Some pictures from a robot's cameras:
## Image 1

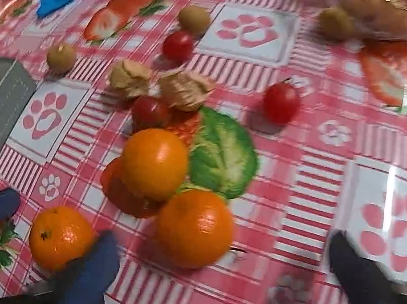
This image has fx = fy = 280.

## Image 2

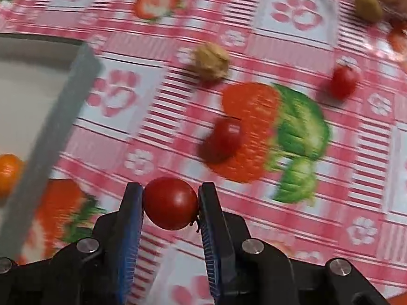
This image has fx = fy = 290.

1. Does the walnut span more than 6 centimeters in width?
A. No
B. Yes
A.
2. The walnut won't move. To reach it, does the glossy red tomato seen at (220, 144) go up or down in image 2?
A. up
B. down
A.
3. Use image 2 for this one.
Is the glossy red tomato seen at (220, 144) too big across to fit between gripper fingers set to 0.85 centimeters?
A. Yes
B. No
A.
